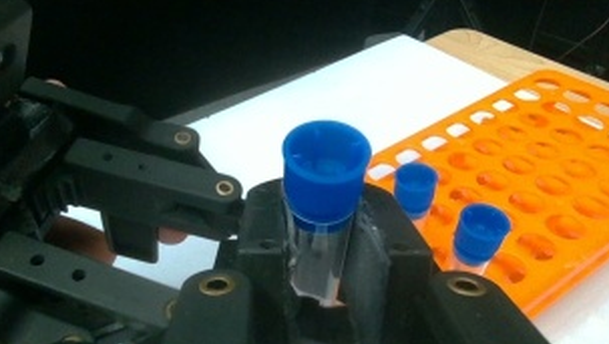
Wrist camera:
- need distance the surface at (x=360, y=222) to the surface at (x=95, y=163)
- ~7.7 cm
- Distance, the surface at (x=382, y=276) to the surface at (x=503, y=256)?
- ~17.6 cm
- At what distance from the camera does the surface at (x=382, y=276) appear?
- ~7.2 cm
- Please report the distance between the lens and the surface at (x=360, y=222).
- ~8.3 cm
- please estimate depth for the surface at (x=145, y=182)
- ~11.8 cm
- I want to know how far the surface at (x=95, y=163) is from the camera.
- ~11.7 cm
